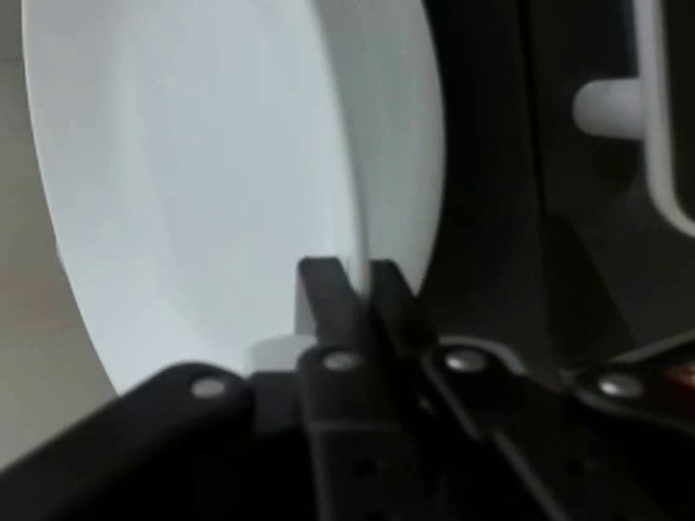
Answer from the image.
Query: Along the viewing direction, how far away is the white plate @ 178,79?
[A] 33.0 in
[B] 63.4 in
[C] 9.0 in
[D] 17.2 in
Result: C
Query: Could you estimate how far the point at 138,302 is from the camera?
[A] 2.4 in
[B] 10.5 in
[C] 5.0 in
[D] 21.9 in
Result: B
Query: For this image, is the point at 284,397 less than 2.1 in away from the camera?
[A] Yes
[B] No
Result: B
Query: Does the point at 106,241 appear deeper in the image than the point at 184,399?
[A] Yes
[B] No
Result: A
Query: quick q: the point at 666,383 farther from cam than the point at 537,280?
[A] No
[B] Yes
Result: A
Query: Tell me the distance from the camera to the point at 364,397.
[A] 4.8 in
[B] 8.8 in
[C] 16.2 in
Result: A
